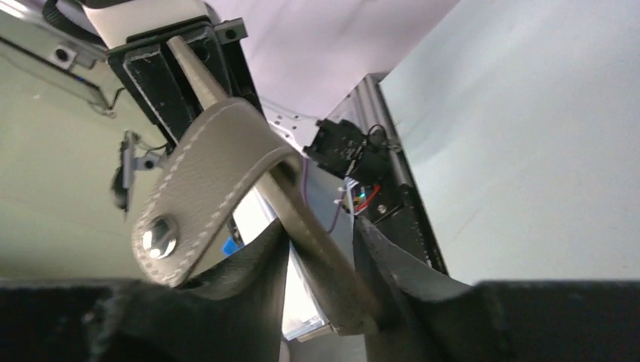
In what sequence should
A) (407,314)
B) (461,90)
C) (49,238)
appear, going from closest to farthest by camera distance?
(407,314)
(461,90)
(49,238)

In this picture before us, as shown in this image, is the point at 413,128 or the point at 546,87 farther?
the point at 413,128

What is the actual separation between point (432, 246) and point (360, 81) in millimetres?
499

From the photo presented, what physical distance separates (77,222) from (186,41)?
159.3cm

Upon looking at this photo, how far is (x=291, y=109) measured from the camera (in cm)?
86.5

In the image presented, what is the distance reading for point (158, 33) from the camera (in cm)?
18.1

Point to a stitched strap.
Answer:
[214, 161]

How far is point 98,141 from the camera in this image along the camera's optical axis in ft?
3.948

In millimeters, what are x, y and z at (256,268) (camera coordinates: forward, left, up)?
(88, 18, -23)

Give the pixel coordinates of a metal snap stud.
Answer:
(159, 240)

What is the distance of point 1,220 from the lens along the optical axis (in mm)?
1312

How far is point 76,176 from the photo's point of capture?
4.168 ft

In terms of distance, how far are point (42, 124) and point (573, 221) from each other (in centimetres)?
148.5

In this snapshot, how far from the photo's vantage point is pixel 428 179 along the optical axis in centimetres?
50.3

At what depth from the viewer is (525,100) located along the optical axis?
42.2 cm

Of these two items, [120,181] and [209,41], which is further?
[120,181]

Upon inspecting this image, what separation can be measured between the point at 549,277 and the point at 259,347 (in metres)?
0.340

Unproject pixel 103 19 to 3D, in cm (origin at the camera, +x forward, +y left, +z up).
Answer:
(17.3, 11.8, 8.8)

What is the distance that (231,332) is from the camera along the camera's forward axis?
6.3cm
